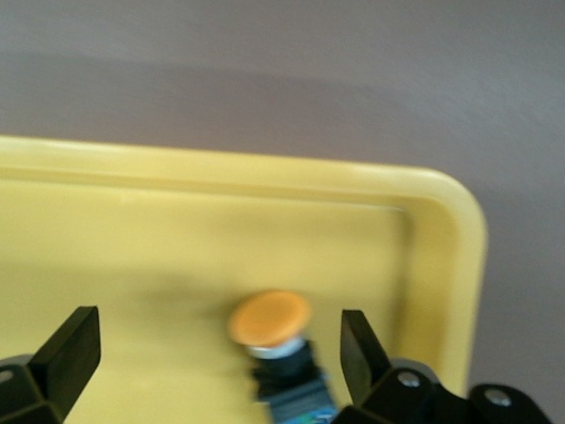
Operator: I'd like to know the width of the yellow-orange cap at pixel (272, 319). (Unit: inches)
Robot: 1.6 in
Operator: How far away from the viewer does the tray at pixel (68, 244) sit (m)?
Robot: 0.213 m
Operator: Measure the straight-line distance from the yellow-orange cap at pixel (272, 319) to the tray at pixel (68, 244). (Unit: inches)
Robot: 4.4 in
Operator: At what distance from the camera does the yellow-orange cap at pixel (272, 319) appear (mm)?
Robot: 202 mm
